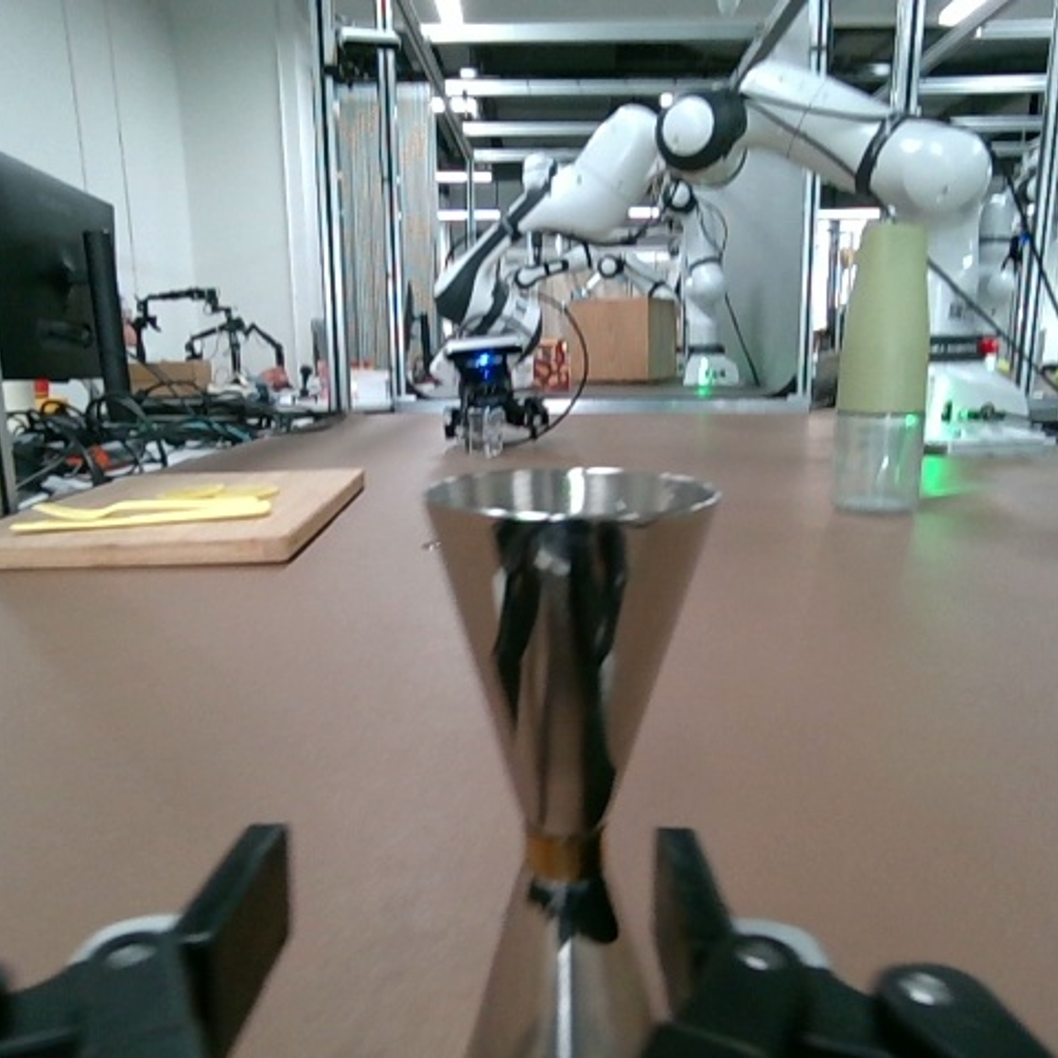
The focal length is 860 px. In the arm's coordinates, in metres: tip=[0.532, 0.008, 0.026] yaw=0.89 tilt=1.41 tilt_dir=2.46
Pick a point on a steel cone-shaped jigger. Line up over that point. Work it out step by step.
Steel cone-shaped jigger: pixel (569, 563)
Going straight down, the gripper lands at: (471, 861)
Error right in the picture ~ 0.019 m
Error up in the picture ~ -0.026 m (measured parallel to the ground, though from here the point appears above the landing spot)
Picture right, in the arm's axes = (cos(yaw), sin(yaw)) = (cos(0.89), sin(0.89)) = (0.629, 0.777)
Picture up, in the arm's axes = (-sin(yaw), cos(yaw)) = (-0.777, 0.629)
Move = error right * picture right + error up * picture up = 0.019 * (0.629, 0.777) + (-0.026) * (-0.777, 0.629) = (0.032, -0.002) m
Goal = tip + move = (0.532, 0.008) + (0.032, -0.002) = (0.564, 0.006) m
Length of the move = sqrt(0.032**2 + (-0.002)**2) = 0.032 m
Lined up already (within 0.02 m)? 0.032 >= 0.02, so no
